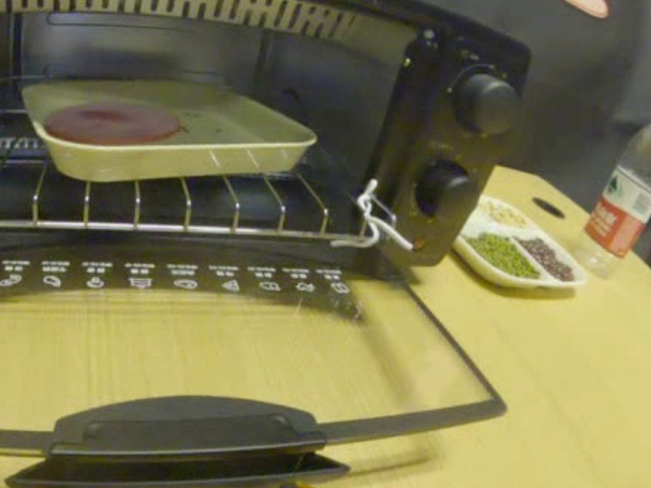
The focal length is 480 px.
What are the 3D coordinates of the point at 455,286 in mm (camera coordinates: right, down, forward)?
(107, 35, 370)

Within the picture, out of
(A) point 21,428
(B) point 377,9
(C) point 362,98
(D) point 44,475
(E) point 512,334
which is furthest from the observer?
(E) point 512,334

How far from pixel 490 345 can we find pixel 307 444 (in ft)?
0.691

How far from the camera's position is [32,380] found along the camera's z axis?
173 mm

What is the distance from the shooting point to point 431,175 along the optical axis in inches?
11.24

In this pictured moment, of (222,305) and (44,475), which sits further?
(222,305)

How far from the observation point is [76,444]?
11.6cm

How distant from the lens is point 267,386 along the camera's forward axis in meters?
0.219

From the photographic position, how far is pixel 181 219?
255mm

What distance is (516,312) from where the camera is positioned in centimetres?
36.8

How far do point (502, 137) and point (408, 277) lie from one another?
14.0 centimetres

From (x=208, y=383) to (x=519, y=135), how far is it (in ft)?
2.396

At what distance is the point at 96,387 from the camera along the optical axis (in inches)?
7.17

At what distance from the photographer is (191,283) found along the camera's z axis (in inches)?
10.51

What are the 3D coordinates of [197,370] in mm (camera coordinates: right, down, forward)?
(-60, 70, 213)

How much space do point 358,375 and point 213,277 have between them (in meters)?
0.108

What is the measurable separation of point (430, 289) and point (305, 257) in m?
0.109

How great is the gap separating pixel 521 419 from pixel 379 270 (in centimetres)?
15.1

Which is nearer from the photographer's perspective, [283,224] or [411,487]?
[411,487]

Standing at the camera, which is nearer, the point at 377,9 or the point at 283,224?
the point at 377,9

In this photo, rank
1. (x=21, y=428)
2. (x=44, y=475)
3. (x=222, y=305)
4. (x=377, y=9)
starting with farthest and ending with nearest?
(x=222, y=305), (x=377, y=9), (x=21, y=428), (x=44, y=475)

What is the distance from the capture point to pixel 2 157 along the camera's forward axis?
0.834 feet

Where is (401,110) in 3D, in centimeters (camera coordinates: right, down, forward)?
(4.8, -8.7, 26.4)
